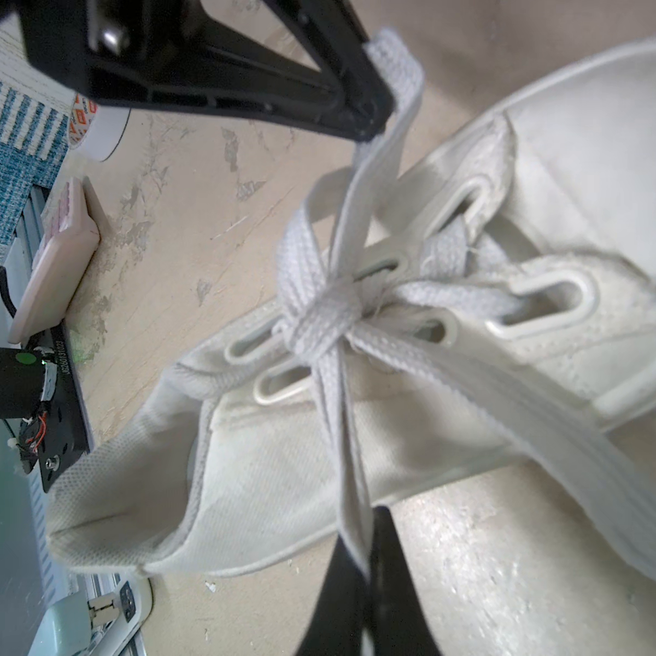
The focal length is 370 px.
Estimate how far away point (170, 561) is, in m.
0.11
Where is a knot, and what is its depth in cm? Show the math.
Position in the image: (312, 329)
Opposite edges: (286, 346), (359, 298)
Span in the image = √((359 − 286)² + (346 − 298)²) = 87 px
Actual span ≈ 2.0 cm
Distance from the camera = focal length × actual span ÷ span in the image = 370 × 2.0 ÷ 87 = 8.5 cm
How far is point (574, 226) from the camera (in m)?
0.08
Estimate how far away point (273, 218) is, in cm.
22.2
